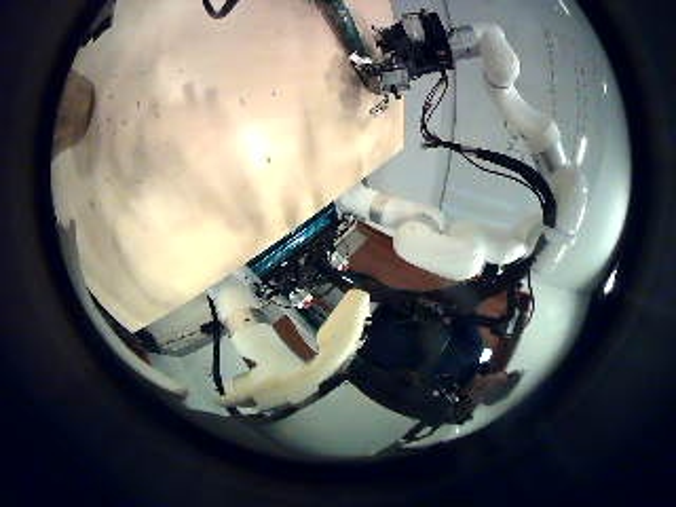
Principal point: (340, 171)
Prompt: What distance separates the spot at (x=379, y=87) from the camera? A rough figure will do.
Response: approx. 318 millimetres

Prompt: Estimate the distance from the camera to the spot at (x=358, y=155). A rough figure will do.
Response: approx. 480 millimetres

Prompt: Does the spot at (x=201, y=121) fall at a range of less than 100 millimetres from the camera? Answer yes or no.
Response: no

Prompt: the spot at (x=417, y=106) further from lens than the spot at (x=286, y=159)
Answer yes or no.
Response: yes

Prompt: Find the depth of the spot at (x=227, y=298). A rough figure will do.
Response: approx. 224 millimetres

Prompt: need distance the spot at (x=201, y=121) to the spot at (x=286, y=159)
A rough figure will do.
Response: approx. 171 millimetres

Prompt: If I'm looking through this camera, how far away is the spot at (x=370, y=77)? A rough figure will do.
Response: approx. 311 millimetres

